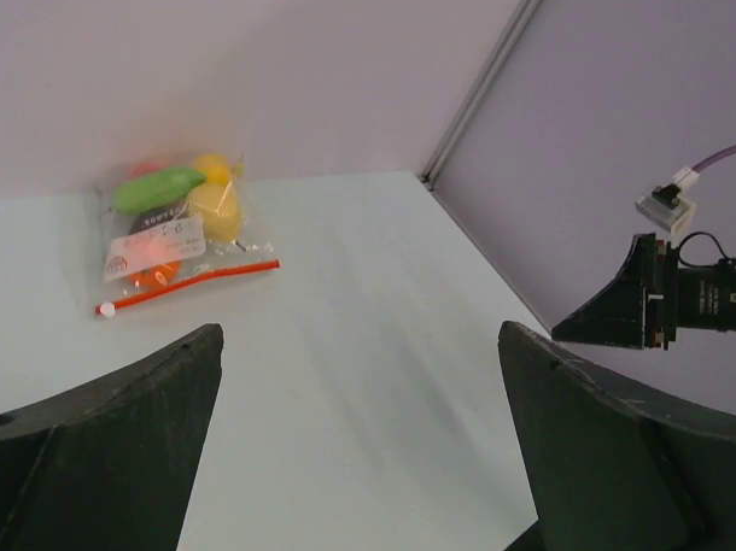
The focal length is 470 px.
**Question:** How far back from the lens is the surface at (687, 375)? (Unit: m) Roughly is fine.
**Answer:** About 0.81 m.

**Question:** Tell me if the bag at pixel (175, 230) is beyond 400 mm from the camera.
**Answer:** yes

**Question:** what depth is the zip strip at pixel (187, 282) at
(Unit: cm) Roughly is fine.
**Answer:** Somewhere near 62 cm.

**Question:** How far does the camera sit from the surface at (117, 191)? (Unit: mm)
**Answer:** 662 mm or so.

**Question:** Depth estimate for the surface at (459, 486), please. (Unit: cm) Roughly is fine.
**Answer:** The depth is 61 cm.

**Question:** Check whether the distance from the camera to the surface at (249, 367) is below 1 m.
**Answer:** yes

